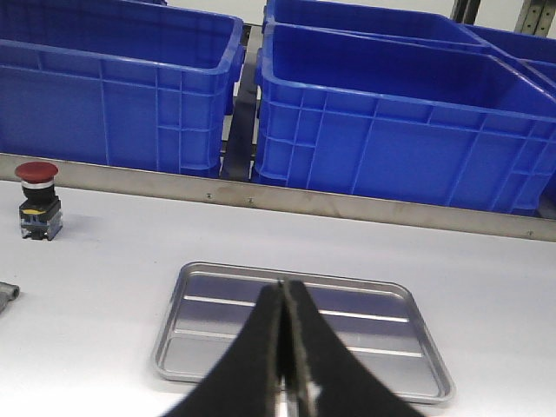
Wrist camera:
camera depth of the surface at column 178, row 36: 0.773m
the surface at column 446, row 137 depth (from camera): 0.550m
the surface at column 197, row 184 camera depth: 0.577m
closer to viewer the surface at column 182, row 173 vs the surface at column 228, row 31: the surface at column 182, row 173
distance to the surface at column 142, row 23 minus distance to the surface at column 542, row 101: 0.138m
